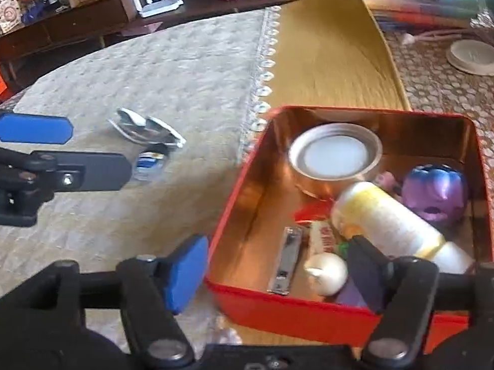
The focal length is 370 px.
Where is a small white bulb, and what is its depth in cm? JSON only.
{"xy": [328, 271], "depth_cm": 24.4}
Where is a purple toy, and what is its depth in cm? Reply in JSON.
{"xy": [433, 191], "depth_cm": 25.4}
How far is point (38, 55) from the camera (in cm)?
211.8
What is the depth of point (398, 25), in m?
0.541
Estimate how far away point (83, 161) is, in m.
0.154
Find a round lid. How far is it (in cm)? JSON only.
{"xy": [476, 58], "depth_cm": 44.9}
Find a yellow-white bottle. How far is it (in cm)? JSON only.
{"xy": [388, 221], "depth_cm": 24.5}
